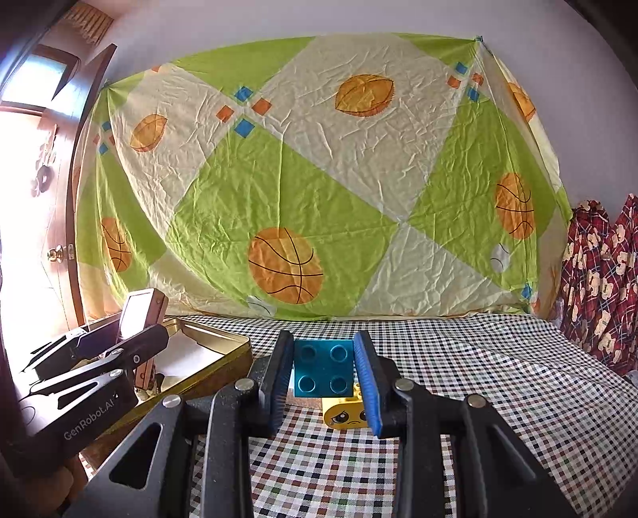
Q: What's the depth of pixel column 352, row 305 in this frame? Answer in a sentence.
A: Pixel column 352, row 305 has a depth from the camera of 49.4 cm.
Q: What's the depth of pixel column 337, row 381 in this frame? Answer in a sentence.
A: Pixel column 337, row 381 has a depth from the camera of 11.0 cm.
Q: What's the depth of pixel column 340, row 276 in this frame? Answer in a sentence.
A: Pixel column 340, row 276 has a depth from the camera of 48.2 cm.
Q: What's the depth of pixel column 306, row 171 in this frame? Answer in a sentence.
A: Pixel column 306, row 171 has a depth from the camera of 45.4 cm.
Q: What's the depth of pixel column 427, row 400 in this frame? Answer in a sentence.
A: Pixel column 427, row 400 has a depth from the camera of 6.4 cm.
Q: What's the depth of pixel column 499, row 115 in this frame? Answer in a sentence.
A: Pixel column 499, row 115 has a depth from the camera of 39.4 cm.
